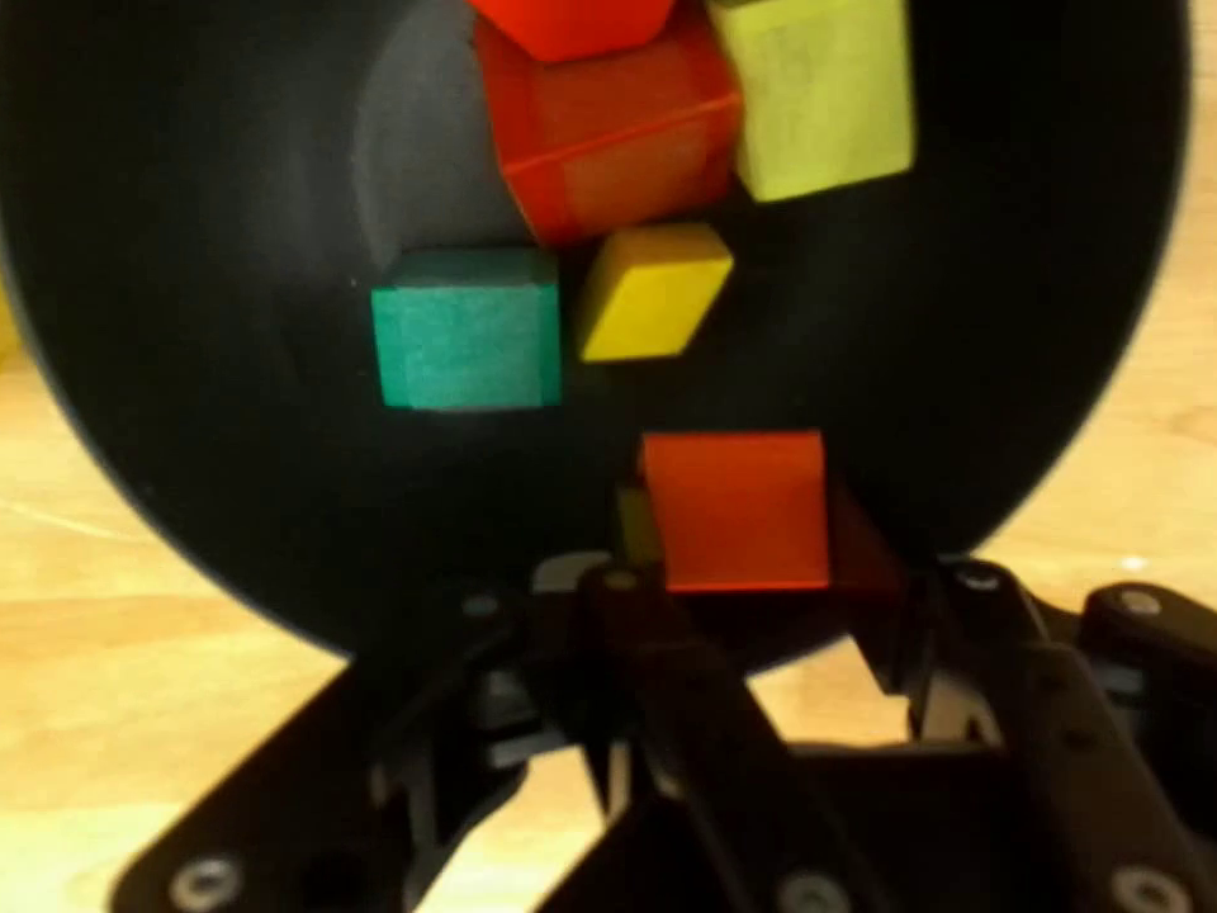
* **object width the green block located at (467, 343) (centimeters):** 3.3
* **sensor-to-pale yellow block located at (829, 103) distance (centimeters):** 14.6
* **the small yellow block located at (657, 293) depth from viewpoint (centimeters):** 17.2
